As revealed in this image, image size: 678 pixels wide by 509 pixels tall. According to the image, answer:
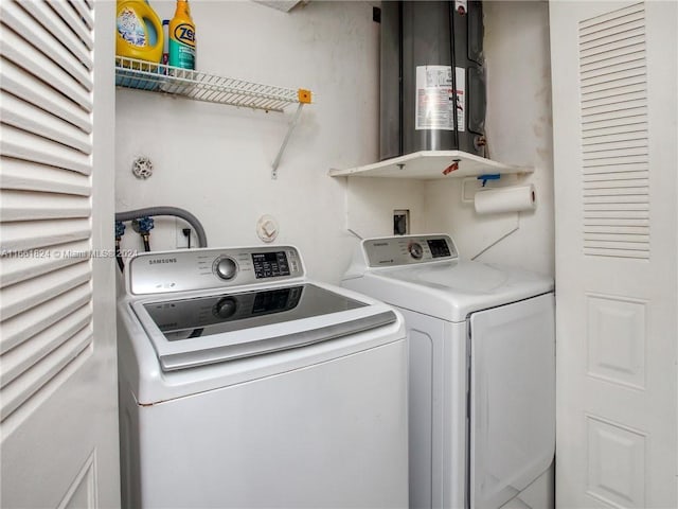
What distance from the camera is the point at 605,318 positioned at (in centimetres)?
140

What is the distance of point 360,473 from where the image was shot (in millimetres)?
1061

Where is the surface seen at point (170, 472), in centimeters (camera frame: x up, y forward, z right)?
(-46, 79, -36)

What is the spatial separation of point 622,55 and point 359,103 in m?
1.20

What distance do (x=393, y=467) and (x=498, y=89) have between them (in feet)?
6.30

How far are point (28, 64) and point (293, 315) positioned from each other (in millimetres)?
836

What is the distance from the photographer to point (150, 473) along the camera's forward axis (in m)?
0.78

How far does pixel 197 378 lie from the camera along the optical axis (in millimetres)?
809

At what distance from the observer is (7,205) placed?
42 cm

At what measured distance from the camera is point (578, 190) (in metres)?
1.45

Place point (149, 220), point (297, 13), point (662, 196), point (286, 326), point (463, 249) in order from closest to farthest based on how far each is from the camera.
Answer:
point (286, 326) < point (662, 196) < point (149, 220) < point (297, 13) < point (463, 249)

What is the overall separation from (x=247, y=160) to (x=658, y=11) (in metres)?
1.61

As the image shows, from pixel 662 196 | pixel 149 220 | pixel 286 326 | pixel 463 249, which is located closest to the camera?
pixel 286 326

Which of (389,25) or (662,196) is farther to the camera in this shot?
(389,25)

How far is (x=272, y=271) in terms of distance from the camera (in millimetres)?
1531

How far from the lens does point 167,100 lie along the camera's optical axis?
1578 millimetres

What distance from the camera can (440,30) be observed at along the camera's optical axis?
169 centimetres

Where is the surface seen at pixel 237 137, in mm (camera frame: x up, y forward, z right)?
(543, 1737, -469)

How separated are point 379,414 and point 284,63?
1.65 m

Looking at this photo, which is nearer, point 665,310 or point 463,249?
point 665,310

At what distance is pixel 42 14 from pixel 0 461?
0.53 meters

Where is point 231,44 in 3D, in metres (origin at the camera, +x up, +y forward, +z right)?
(0.95, 1.70, -0.49)
